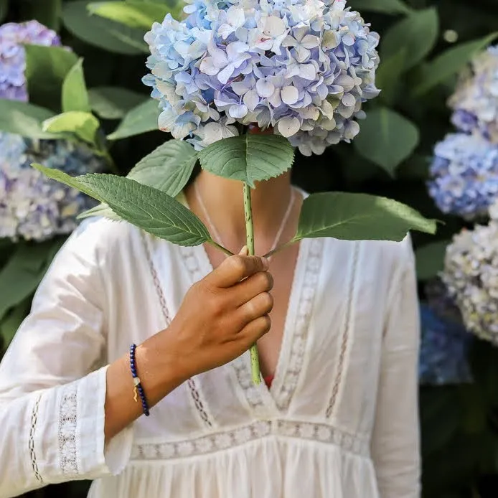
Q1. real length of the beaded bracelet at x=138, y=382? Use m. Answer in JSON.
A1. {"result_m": 0.066}

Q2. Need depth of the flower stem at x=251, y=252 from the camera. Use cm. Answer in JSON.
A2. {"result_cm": 99.5}

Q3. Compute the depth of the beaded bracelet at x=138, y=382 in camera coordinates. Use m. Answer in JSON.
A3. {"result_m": 1.035}

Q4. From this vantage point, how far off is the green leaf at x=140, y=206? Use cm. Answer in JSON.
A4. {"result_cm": 92.2}

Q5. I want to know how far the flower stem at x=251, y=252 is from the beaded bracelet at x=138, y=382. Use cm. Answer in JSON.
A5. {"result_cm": 16.3}

